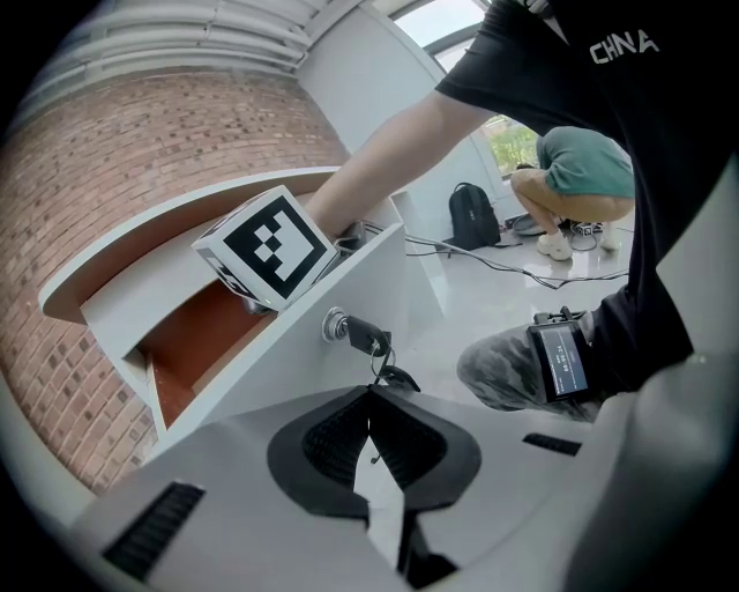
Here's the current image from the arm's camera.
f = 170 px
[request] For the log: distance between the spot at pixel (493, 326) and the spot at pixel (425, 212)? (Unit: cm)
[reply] 139.1
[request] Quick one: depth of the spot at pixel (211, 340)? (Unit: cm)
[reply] 25.3
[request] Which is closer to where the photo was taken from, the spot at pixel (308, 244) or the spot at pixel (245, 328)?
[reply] spot at pixel (308, 244)
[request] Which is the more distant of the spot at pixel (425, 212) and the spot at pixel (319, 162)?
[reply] spot at pixel (425, 212)
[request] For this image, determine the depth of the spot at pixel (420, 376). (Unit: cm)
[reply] 67.3
